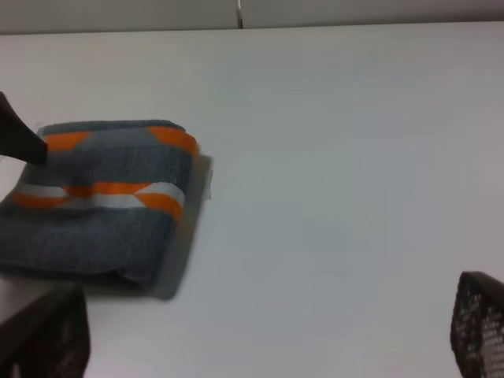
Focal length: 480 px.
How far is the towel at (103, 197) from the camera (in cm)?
47.1
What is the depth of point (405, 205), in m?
0.456
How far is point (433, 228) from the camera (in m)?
0.437
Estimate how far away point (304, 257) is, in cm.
42.8
